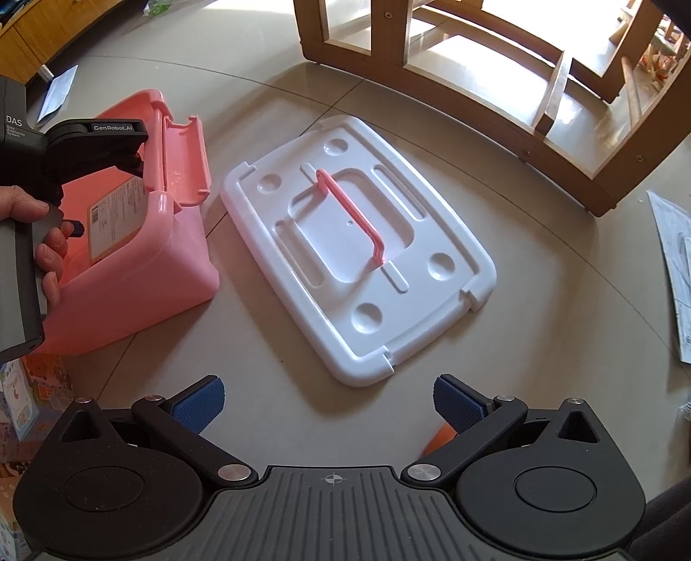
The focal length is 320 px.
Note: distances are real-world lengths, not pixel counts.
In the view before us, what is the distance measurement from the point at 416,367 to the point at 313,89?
39.9 centimetres

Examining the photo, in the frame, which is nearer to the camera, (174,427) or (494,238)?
(174,427)

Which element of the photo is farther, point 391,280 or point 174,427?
point 391,280

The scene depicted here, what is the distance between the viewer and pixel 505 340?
291 millimetres

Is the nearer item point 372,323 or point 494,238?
point 372,323

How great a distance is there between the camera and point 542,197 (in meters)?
0.33

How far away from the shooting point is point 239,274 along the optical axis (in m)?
0.33

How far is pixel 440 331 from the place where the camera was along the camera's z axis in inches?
11.39

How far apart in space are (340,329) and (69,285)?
223mm

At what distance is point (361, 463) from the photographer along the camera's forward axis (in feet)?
0.90

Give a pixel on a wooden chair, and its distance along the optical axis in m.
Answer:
(496, 86), 0.385 m

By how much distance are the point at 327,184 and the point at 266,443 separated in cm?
25.3

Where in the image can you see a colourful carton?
(30, 396)

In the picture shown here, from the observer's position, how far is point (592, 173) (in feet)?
0.91

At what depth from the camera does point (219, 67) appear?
0.44 meters

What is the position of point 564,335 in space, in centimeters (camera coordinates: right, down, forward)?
(26.0, 3.7, 28.6)

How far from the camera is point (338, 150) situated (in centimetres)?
34.0

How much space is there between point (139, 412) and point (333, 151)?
13.32 inches

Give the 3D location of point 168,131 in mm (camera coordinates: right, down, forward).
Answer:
(-137, -145, 222)

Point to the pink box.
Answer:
(143, 268)
